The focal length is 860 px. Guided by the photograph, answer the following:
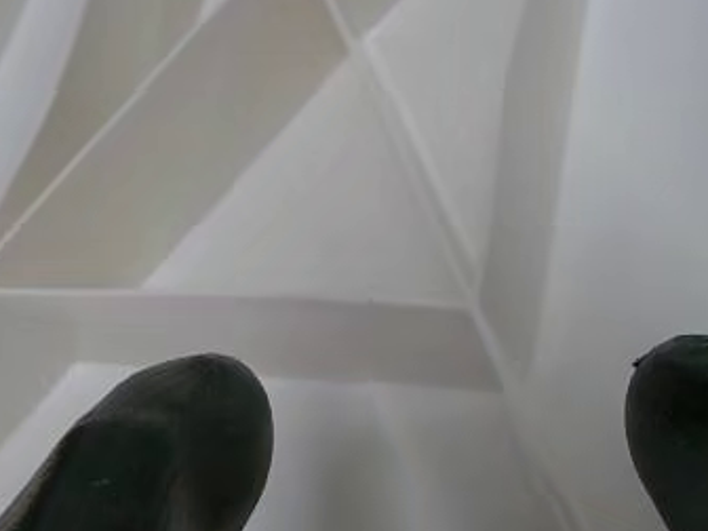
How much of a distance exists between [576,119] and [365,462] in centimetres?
6.8

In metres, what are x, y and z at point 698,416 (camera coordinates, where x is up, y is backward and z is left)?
(-0.015, -0.083, -0.034)

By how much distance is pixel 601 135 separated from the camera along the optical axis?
0.474 feet

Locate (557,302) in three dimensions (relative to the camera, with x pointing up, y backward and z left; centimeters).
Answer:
(-0.6, -13.2, -3.1)

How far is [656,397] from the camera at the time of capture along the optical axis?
9.2cm

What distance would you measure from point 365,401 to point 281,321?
0.86 inches

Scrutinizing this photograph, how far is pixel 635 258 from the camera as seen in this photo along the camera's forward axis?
13.2 centimetres

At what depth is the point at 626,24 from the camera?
15.3 cm

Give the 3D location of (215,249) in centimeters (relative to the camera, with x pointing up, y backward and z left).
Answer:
(0.3, -16.9, 2.7)

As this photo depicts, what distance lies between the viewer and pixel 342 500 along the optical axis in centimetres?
13.0

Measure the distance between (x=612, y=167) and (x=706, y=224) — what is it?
0.060 ft

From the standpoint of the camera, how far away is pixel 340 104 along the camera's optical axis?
17.5cm

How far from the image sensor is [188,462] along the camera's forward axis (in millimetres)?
74

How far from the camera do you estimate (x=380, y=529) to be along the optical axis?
4.96 inches

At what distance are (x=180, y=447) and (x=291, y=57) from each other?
0.384 feet

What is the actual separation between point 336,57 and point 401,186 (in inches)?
1.46

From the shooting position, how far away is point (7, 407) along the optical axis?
161 mm
